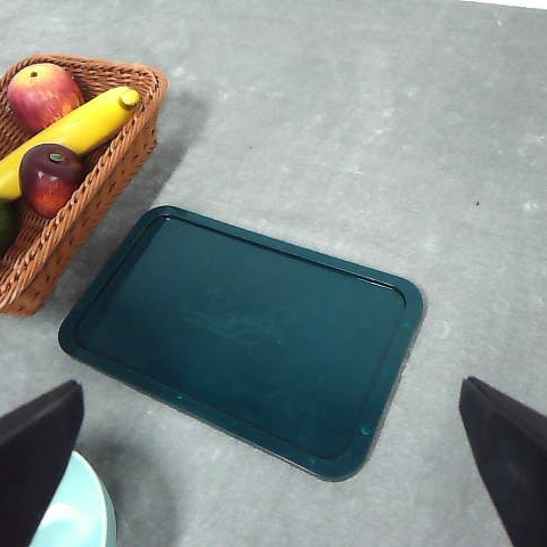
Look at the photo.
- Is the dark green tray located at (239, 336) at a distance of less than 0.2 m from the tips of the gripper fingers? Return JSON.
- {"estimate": false}
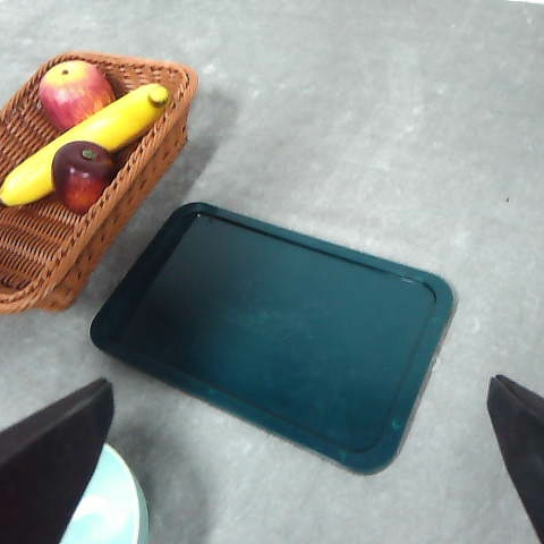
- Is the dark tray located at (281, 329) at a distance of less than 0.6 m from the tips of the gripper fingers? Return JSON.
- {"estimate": true}
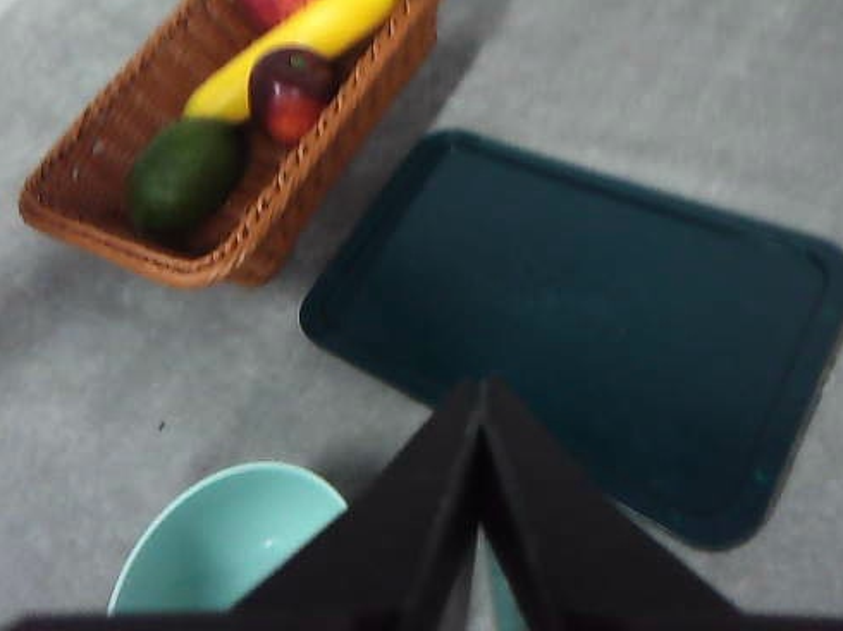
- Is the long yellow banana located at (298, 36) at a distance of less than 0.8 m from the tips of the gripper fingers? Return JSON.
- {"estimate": true}
